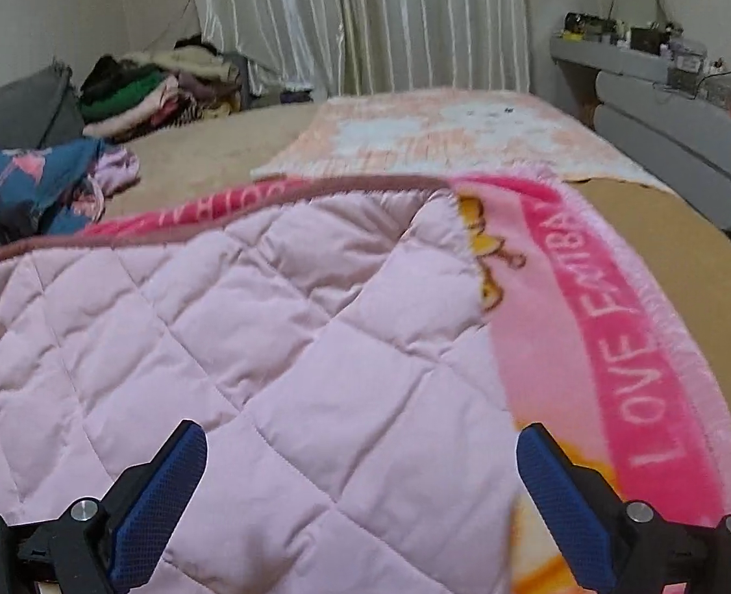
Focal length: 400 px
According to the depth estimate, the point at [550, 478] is 8.6cm from the camera.
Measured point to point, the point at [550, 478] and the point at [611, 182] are 65.3cm apart.
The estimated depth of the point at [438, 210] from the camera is 24.8cm.
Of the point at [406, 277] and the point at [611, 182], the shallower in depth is the point at [406, 277].
